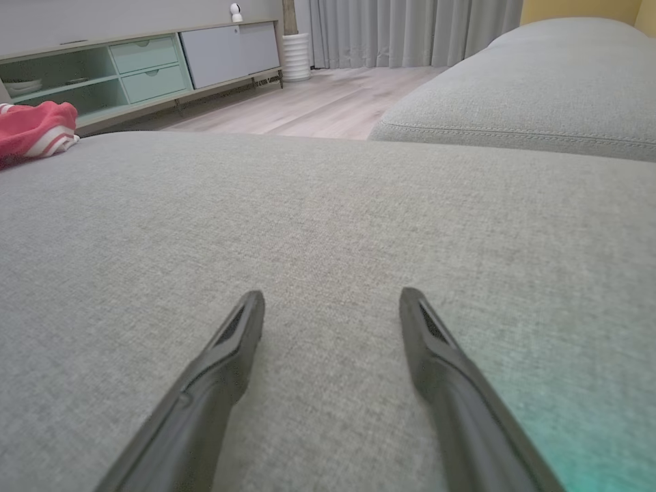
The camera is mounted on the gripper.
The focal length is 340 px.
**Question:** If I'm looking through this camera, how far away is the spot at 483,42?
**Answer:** 121.9 inches

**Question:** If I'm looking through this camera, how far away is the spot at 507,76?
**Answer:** 21.0 inches

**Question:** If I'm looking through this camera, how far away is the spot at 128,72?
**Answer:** 75.8 inches

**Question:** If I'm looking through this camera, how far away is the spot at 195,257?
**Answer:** 5.6 inches

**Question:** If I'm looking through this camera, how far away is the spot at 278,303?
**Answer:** 4.5 inches

